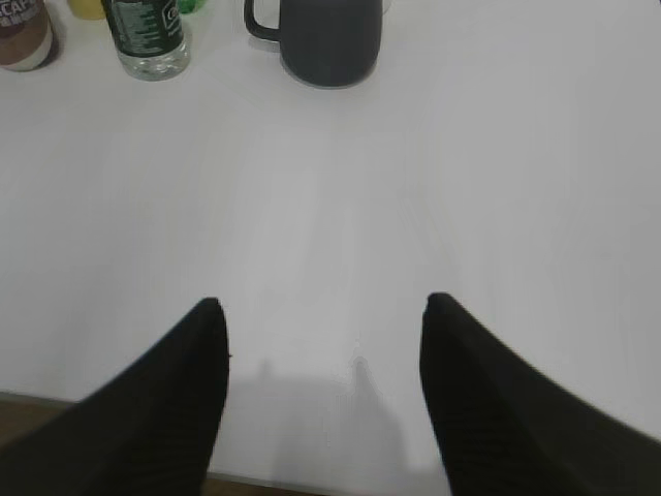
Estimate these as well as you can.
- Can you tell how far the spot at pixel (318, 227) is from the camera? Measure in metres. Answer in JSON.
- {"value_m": 0.345}
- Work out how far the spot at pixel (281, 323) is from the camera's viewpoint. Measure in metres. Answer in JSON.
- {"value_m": 0.302}
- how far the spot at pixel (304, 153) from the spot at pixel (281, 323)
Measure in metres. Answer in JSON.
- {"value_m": 0.143}
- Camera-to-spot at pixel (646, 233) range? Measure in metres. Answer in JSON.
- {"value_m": 0.352}
